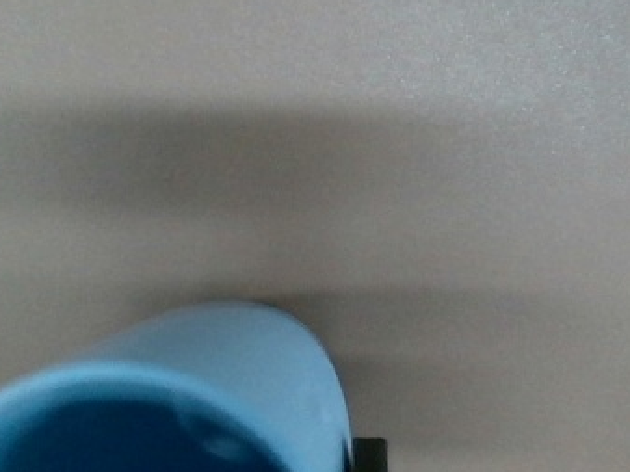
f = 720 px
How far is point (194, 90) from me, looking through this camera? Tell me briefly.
20.6 cm or so.
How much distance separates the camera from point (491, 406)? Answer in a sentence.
The depth is 21.5 cm.
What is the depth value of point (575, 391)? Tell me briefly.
Around 21.2 cm.
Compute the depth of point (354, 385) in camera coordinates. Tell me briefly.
21.9 cm or so.
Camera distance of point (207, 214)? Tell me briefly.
Around 21.3 cm.
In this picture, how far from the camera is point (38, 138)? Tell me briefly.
Approximately 21.4 cm.
